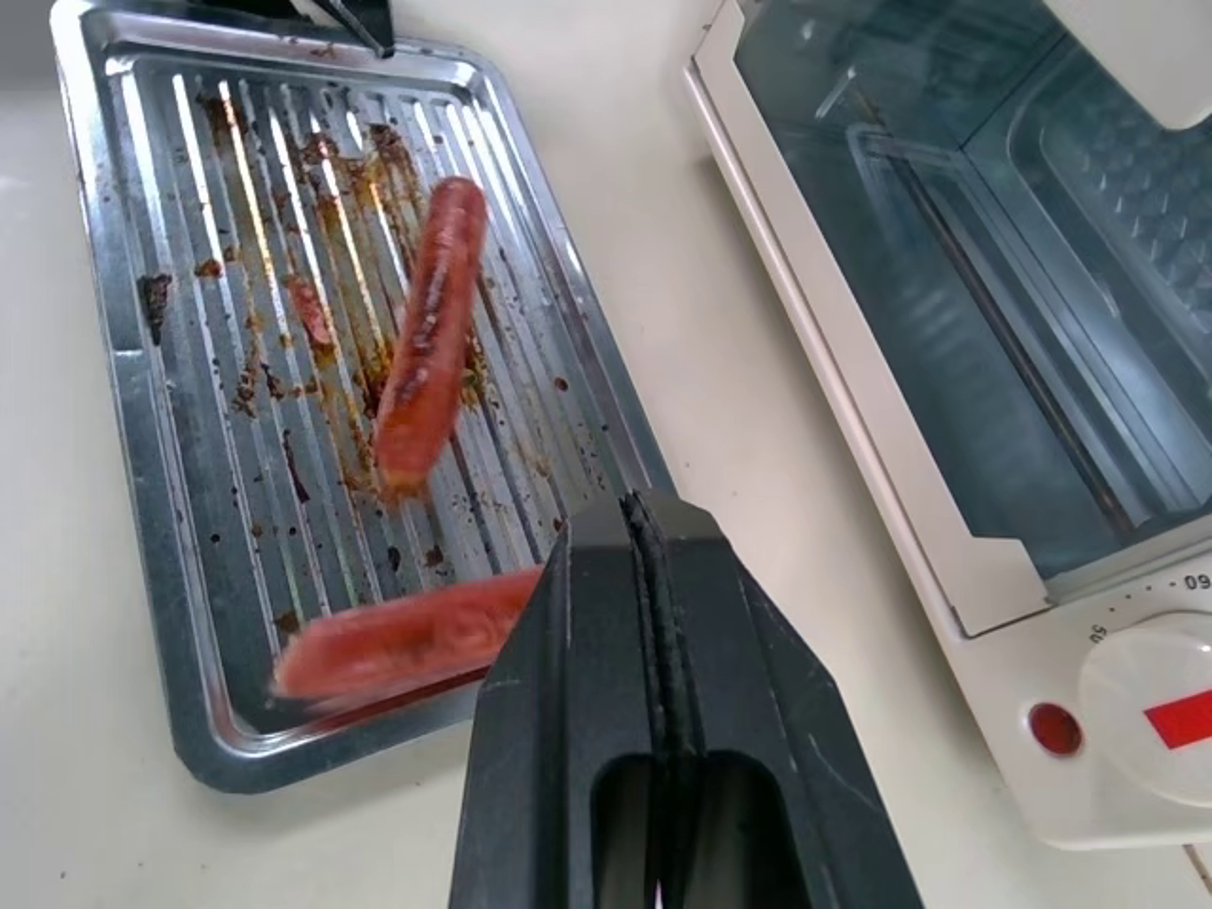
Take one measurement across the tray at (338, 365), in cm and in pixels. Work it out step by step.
Real span ≈ 15.7 cm
Opposite edges: (119, 403), (600, 320)
Apparent span = √((600 - 119)² + (403 - 320)²) = 488 px
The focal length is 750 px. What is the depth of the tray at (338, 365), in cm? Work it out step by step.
Depth = focal length × real span / apparent span = 750 × 15.7 / 488 = 24.1 cm
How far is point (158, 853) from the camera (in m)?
0.167
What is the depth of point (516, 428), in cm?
24.9
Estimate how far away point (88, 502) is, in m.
0.195
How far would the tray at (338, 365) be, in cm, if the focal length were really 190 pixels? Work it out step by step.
Depth = focal length × real span / apparent span = 190 × 15.7 / 488 = 6.1 cm
